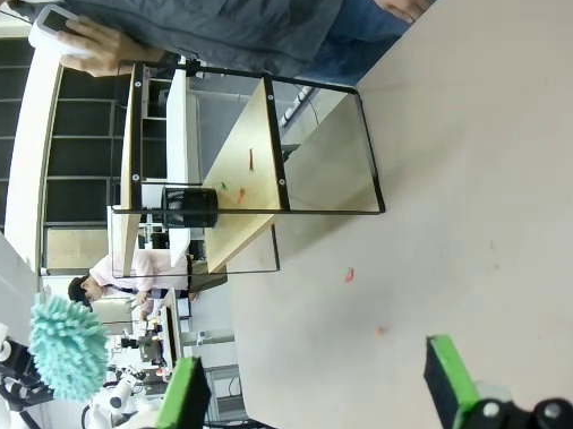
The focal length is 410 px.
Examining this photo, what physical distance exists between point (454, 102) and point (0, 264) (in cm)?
479.5

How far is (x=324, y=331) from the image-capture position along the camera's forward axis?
2.367 feet

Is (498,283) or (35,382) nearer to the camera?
(498,283)

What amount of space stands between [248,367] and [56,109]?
5.553m

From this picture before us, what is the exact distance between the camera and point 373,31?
0.719 metres

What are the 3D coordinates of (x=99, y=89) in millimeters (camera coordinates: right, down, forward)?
(-2836, -1892, 5529)

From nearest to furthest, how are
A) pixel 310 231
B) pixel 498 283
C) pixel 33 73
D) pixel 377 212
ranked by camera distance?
pixel 498 283 → pixel 377 212 → pixel 310 231 → pixel 33 73

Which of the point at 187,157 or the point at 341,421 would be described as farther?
the point at 187,157

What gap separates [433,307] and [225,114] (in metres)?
1.999

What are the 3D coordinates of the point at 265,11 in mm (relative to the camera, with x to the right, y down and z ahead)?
(-38, -344, 634)

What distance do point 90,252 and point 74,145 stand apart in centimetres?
158.7

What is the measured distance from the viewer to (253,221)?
0.581 metres

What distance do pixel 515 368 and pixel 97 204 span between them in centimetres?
594.2

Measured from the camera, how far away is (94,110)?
214.99 inches

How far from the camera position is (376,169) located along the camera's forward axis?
581mm

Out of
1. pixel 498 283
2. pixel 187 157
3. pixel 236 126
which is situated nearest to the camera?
pixel 498 283

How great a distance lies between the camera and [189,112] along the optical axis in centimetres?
215.3

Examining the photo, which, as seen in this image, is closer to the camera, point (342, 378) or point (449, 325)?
point (449, 325)

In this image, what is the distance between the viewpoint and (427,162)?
486mm

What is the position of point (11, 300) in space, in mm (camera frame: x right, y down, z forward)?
(-3234, 970, 3948)

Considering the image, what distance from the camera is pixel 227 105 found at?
230.0cm

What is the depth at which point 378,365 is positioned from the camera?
57.2cm

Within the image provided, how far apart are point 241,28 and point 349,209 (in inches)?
14.18
